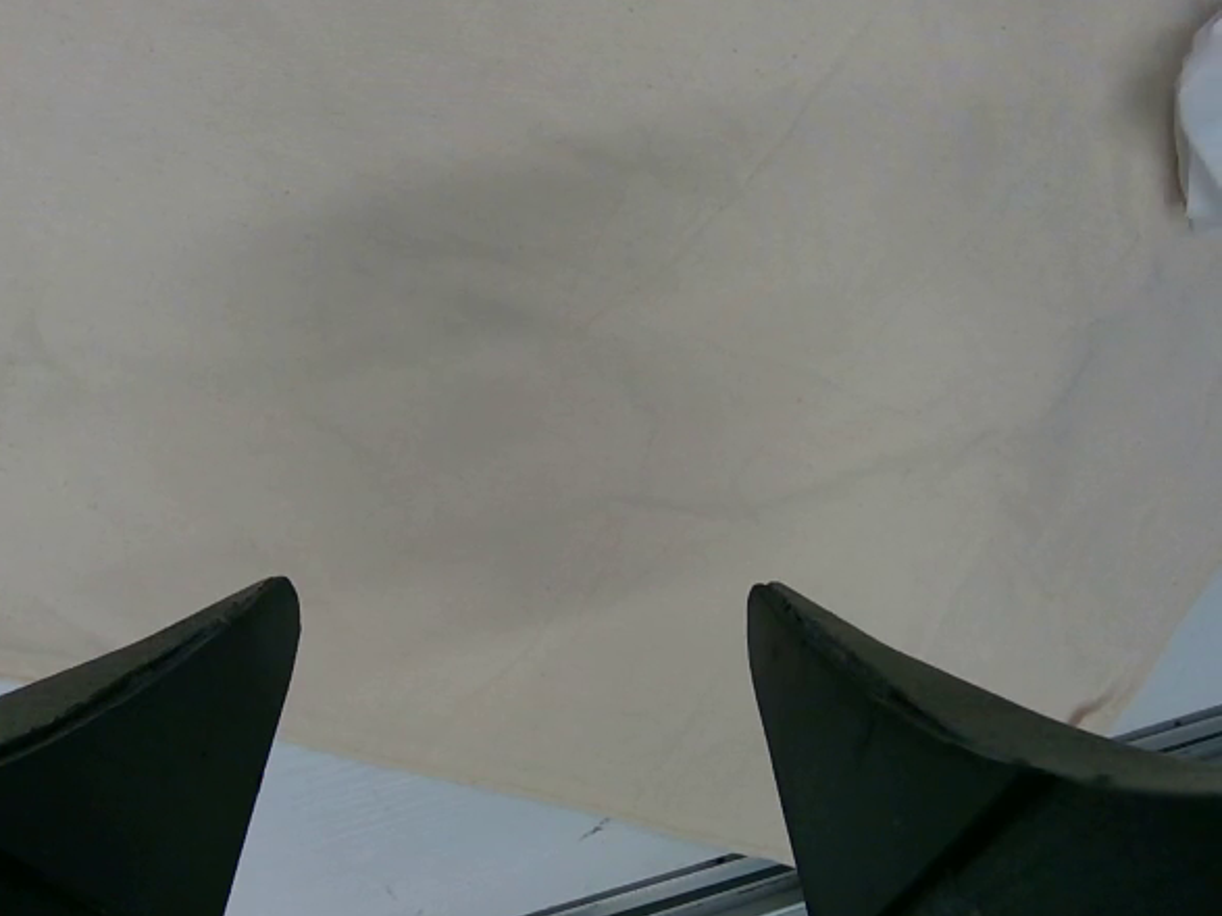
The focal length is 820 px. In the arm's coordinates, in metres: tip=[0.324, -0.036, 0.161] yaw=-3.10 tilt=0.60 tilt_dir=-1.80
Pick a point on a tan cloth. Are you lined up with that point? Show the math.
Tan cloth: pixel (529, 325)
Going straight down, the gripper lands at: (469, 426)
Error right in the image ≈ 0.020 m
Error up in the image ≈ 0.034 m
Image right, in the arm's axes = (cos(yaw), sin(yaw)) = (cos(-3.10), sin(-3.10)) = (-0.999, -0.042)
Image up, in the arm's axes = (-sin(yaw), cos(yaw)) = (0.042, -0.999)
Move = error right × image right + error up × image up = 0.020 × (-0.999, -0.042) + 0.034 × (0.042, -0.999) = (-0.019, -0.035) m
New position = tip + move = (0.324, -0.036) + (-0.019, -0.035) = (0.305, -0.071) m
Distance to move = √((-0.019)² + (-0.035)²) = 0.040 m
Lined up (within 0.02 m)? 0.040 ≥ 0.02, so no
